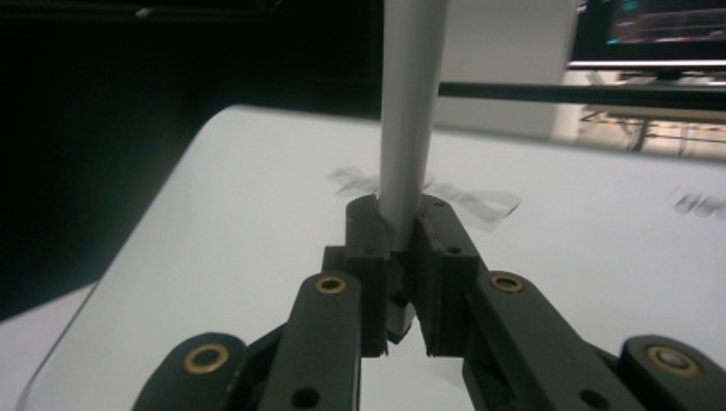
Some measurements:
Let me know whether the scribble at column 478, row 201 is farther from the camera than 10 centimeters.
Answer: Yes.
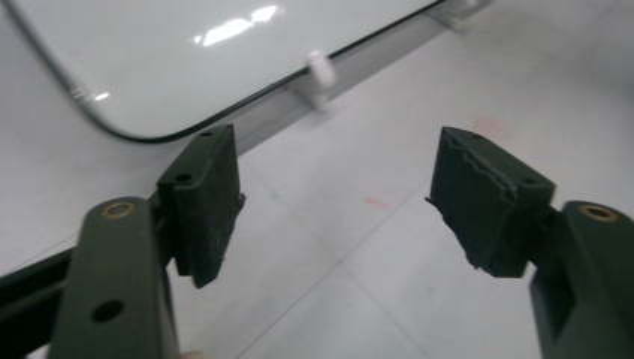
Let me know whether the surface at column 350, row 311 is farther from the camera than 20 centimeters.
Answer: No.
